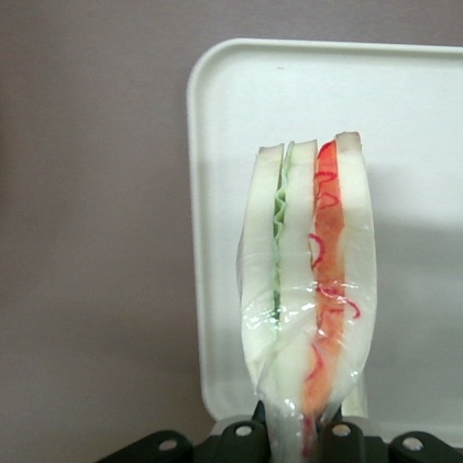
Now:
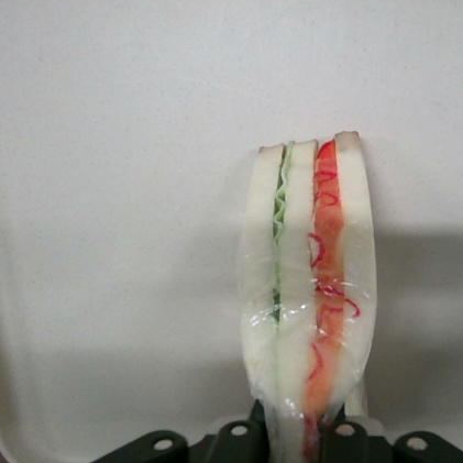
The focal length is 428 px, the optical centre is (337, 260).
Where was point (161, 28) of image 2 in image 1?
[360, 109]
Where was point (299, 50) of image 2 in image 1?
[459, 129]
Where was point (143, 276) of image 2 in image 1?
hidden
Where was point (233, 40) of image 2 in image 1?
[411, 120]
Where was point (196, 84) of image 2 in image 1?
[380, 149]
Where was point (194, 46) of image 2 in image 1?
[382, 123]
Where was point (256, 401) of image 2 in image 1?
on the gripper
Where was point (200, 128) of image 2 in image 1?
[379, 181]
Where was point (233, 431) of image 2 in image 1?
on the gripper
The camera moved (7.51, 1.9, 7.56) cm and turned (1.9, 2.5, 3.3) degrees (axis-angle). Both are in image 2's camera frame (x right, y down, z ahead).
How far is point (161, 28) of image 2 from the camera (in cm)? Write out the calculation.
Match in image 1: (360, 109)
Lens distortion: small
With the camera's turn undone = (360, 109) rotated by (-1.9, -2.5, -3.3) degrees = (333, 124)
Shift in x = 333 − 161 = 172 px
Pixels from centre = 333 − 337 = -4 px
Depth = (focal length × move right − pixels from centre × move ahead) ÷ shift = (428 × 7.51 − (-4) × 7.56) ÷ 172 = (3214.28 − (-30.24)) ÷ 172 = 3244.52 ÷ 172 = 18.9 cm
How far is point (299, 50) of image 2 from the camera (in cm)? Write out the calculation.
Match in image 1: (459, 129)
Lens distortion: small
With the camera's turn undone = (459, 129) rotated by (-1.9, -2.5, -3.3) degrees = (431, 140)
Shift in x = 431 − 299 = 132 px
Pixels from centre = 431 − 337 = 94 px
Depth = (focal length × move right − pixels from centre × move ahead) ÷ shift = (428 × 7.51 − 94 × 7.56) ÷ 132 = (3214.28 − 710.64) ÷ 132 = 2503.64 ÷ 132 = 19.0 cm
